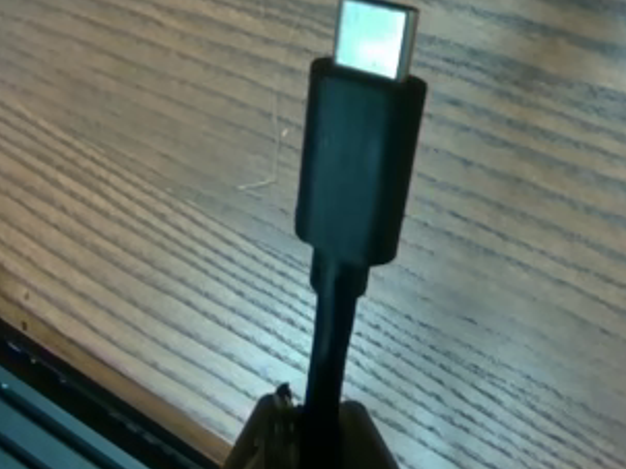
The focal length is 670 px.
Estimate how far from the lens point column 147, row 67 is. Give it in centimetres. 22.2 cm
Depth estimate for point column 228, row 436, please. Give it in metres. 0.250 m
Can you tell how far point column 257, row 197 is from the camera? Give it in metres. 0.221 m
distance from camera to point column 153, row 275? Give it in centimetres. 24.3 cm
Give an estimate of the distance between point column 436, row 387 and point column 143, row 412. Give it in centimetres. 11.4 cm
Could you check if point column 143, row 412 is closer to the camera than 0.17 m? no
